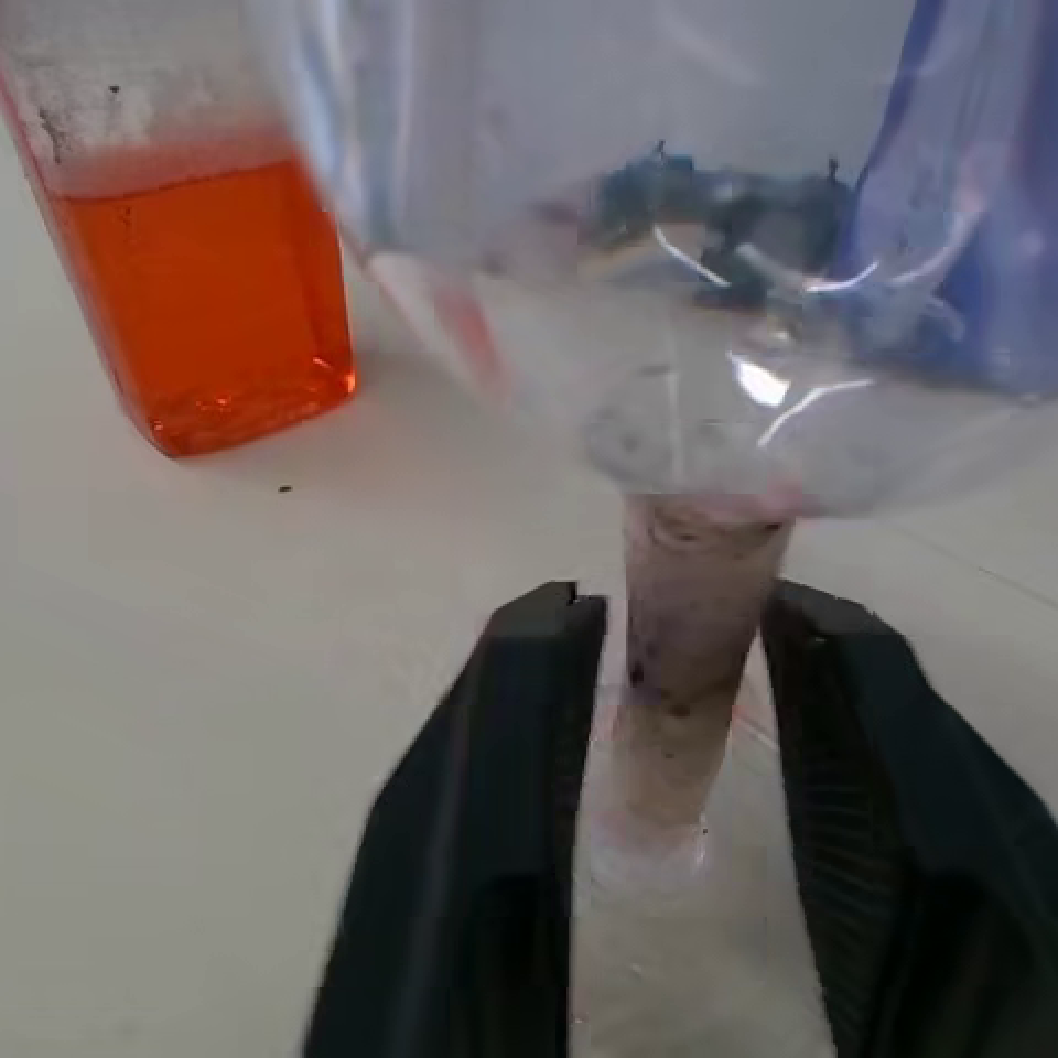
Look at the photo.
Prompt: How wide does the drink @ x=210, y=287 measure?
Options: 5.8 centimetres | 27.7 centimetres | 12.6 centimetres
Response: 5.8 centimetres

Prompt: How much distance separates the camera from the drink @ x=210, y=287?
Options: 91.9 centimetres | 42.1 centimetres | 19.3 centimetres
Response: 19.3 centimetres

